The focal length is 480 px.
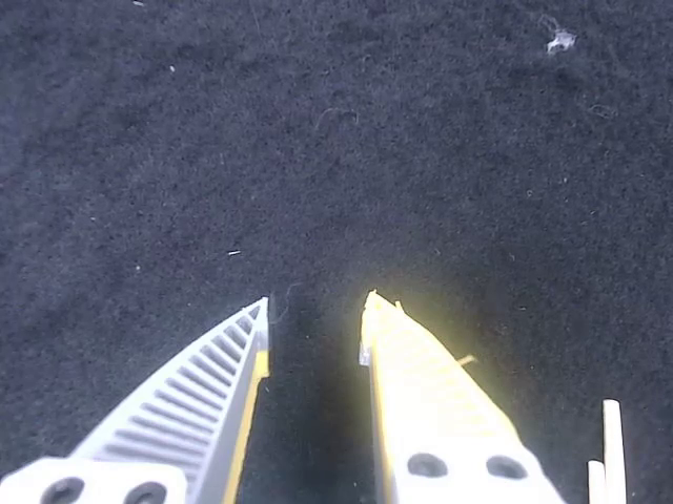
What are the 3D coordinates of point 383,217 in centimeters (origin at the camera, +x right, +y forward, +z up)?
(1.8, 14.5, 0.9)

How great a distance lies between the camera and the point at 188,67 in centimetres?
13.4

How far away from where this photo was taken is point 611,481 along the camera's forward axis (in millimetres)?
159

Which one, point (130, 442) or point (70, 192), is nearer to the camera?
point (130, 442)

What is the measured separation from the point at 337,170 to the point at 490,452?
89 millimetres

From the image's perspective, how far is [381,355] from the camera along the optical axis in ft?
0.340

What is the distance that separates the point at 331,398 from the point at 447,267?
53 mm

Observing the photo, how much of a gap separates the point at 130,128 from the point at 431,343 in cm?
9.8

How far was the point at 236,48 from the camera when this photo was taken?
136 millimetres

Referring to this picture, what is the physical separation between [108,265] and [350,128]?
7.9 centimetres

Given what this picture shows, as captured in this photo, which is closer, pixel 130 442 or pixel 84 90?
pixel 130 442

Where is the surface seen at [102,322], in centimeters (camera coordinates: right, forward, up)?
(-6.1, 13.1, -2.1)

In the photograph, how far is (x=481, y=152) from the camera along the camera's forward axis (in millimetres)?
150

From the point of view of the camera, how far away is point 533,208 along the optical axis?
0.503 ft

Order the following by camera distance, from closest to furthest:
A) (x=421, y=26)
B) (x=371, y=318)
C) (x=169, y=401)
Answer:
(x=169, y=401) < (x=371, y=318) < (x=421, y=26)

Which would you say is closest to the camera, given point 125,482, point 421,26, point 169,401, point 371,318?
point 125,482

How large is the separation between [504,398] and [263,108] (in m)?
0.116

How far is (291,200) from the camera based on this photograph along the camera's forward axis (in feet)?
0.459

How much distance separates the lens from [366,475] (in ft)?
0.472

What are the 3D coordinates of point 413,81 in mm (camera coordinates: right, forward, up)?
(27, 146, 50)

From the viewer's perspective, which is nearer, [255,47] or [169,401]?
[169,401]

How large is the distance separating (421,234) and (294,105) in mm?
54

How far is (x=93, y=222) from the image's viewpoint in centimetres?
13.1
